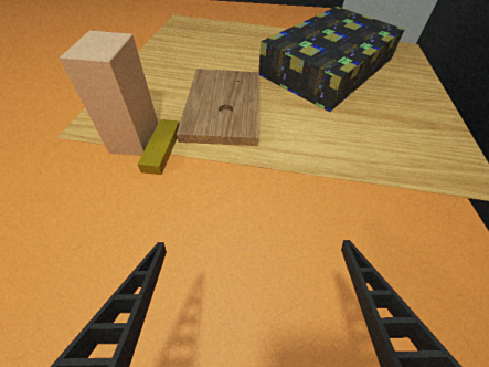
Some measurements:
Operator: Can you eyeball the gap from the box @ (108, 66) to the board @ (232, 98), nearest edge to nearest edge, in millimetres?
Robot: 30
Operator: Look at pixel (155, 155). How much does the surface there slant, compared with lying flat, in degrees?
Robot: 0
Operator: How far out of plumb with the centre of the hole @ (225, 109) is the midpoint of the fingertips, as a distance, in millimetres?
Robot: 229
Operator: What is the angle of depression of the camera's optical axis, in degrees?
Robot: 53
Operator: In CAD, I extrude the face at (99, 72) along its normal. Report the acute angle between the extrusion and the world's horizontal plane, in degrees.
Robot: 0
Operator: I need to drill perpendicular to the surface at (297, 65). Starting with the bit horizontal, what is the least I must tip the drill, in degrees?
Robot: 1
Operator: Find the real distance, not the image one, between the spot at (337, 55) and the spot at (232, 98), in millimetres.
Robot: 162
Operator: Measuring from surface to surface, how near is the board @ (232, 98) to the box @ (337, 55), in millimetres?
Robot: 10
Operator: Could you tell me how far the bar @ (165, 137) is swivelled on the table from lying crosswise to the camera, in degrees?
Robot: 83
